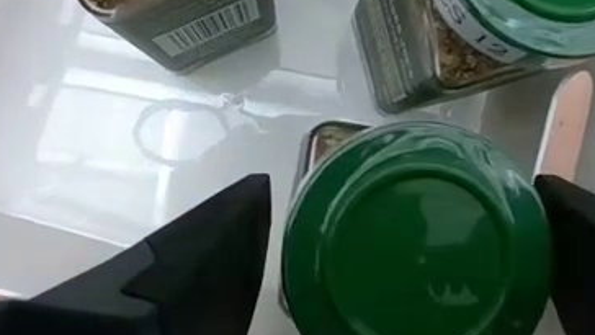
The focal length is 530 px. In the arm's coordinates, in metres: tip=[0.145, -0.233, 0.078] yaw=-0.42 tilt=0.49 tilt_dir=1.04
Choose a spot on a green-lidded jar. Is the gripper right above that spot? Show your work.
Green-lidded jar: at (417, 250)
Going straight down, the gripper lands at: (402, 191)
Error right in the image: about -0.001 m
Error up in the image: about -0.008 m
Image right, in the arm's axes = (cos(yaw), sin(yaw)) = (cos(-0.42), sin(-0.42)) = (0.913, -0.408)
Image up, in the arm's axes = (-sin(yaw), cos(yaw)) = (0.408, 0.913)
Move = error right * image right + error up * image up = -0.001 * (0.913, -0.408) + (-0.008) * (0.408, 0.913) = (-0.004, -0.007) m
New position = tip + move = (0.145, -0.233) + (-0.004, -0.007) = (0.141, -0.240) m
Length of the move = sqrt((-0.004)^2 + (-0.007)^2) = 0.008 m
Lined up (within 0.02 m)? 0.008 < 0.02, so yes
